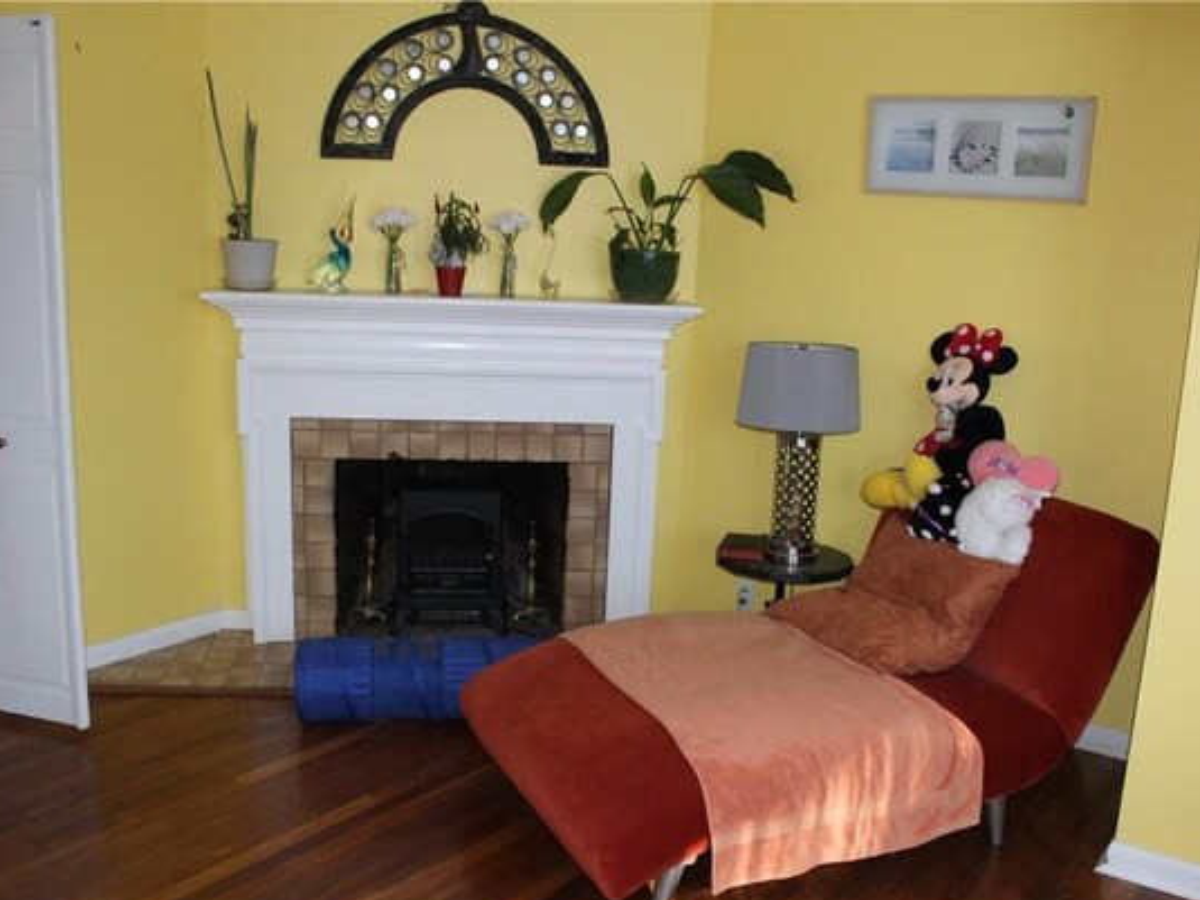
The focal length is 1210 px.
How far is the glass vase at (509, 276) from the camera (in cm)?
405.1
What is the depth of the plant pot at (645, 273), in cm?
392.0
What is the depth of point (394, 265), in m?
4.012
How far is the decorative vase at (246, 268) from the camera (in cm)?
385.5
